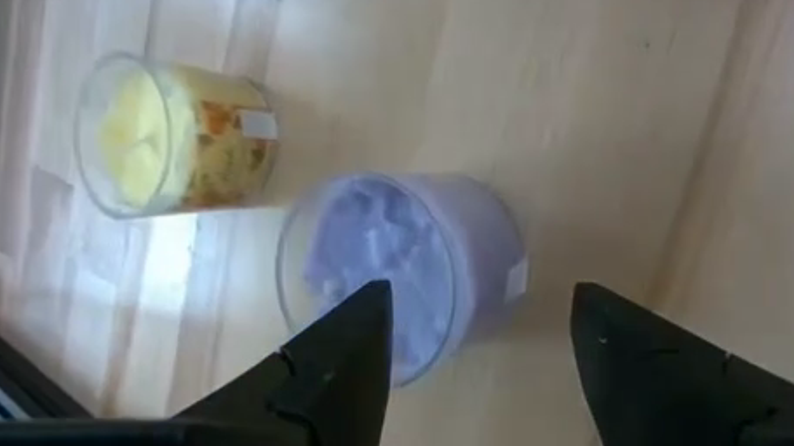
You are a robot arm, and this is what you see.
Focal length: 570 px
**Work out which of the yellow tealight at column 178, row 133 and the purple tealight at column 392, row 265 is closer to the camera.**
purple tealight

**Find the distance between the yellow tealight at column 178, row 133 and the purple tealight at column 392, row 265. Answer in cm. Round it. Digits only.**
8

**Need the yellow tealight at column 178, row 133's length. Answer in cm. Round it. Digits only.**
7

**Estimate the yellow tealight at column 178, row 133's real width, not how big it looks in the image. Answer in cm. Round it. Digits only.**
5

